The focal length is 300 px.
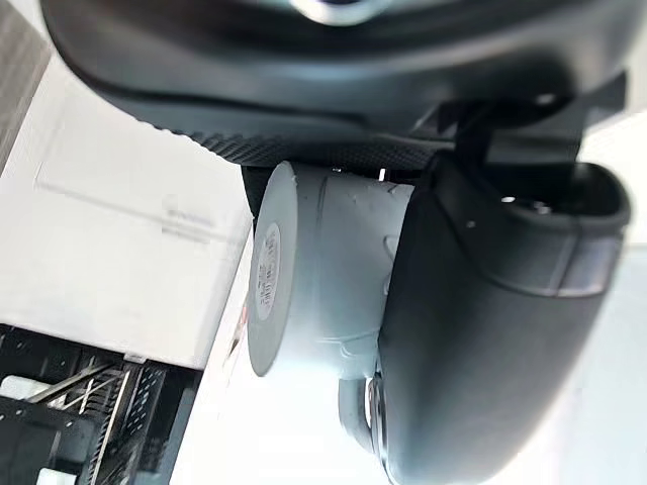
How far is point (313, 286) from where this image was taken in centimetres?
7.1

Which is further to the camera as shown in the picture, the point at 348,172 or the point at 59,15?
the point at 348,172

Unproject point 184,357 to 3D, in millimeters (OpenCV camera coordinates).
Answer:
(-488, 320, 958)

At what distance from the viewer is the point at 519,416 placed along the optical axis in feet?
0.188

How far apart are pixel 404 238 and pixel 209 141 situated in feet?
0.163

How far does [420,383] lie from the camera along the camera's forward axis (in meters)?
0.062

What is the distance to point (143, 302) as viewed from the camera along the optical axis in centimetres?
93.8

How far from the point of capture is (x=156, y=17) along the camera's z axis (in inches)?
1.55

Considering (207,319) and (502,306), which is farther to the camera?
(207,319)

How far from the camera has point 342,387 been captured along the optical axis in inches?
3.26

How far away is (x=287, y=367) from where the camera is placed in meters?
0.074

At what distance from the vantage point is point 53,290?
901 mm

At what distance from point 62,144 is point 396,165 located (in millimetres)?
1217

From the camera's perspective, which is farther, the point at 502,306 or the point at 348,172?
the point at 348,172

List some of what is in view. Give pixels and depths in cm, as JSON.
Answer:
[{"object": "cup", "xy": [324, 263], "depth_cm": 7.2}]

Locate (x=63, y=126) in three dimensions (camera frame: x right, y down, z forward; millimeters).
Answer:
(-830, -387, 905)

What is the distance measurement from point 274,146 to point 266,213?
0.091 feet

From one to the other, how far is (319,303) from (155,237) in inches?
40.97
